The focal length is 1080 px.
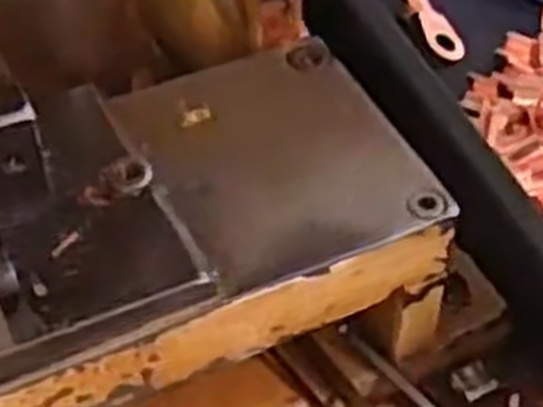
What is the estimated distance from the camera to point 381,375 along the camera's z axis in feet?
1.125

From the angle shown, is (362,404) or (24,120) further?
(362,404)

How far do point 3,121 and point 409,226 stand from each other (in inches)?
4.31

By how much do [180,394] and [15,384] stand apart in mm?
86

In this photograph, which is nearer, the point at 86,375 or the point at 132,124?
the point at 86,375

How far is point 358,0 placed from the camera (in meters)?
0.392

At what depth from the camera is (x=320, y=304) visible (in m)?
0.296

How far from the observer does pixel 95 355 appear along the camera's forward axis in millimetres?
266

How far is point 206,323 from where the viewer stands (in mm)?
277

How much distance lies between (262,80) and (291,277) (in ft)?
0.246

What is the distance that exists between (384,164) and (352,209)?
2.0cm

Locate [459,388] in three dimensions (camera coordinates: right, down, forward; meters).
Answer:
(0.062, 0.061, 0.350)

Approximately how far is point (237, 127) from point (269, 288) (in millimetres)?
58

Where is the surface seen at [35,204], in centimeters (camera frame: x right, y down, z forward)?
(-6.0, 0.1, 28.1)

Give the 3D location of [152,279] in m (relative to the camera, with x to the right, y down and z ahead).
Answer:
(-0.029, 0.019, 0.267)

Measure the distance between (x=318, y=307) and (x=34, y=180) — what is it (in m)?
0.083

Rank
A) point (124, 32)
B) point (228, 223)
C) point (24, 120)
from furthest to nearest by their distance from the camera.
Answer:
point (124, 32) > point (228, 223) > point (24, 120)

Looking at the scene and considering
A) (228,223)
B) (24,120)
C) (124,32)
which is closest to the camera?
(24,120)

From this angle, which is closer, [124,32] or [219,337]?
[219,337]

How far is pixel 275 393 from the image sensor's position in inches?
13.28

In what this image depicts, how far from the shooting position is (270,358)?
342 mm

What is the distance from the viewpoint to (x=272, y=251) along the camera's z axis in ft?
0.940

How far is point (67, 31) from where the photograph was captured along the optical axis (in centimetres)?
31.9
